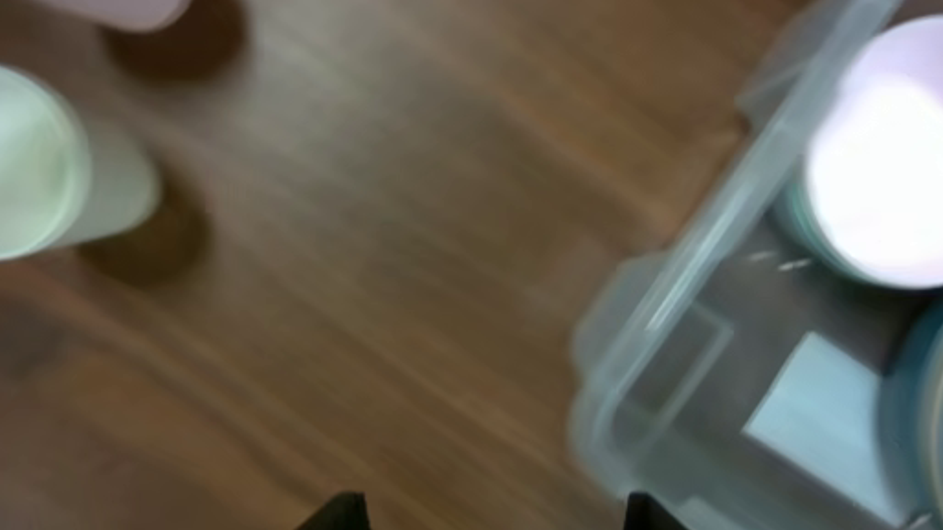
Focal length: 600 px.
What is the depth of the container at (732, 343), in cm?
35.5
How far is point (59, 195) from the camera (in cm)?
24.2
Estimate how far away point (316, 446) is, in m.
0.343
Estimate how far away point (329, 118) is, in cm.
32.0
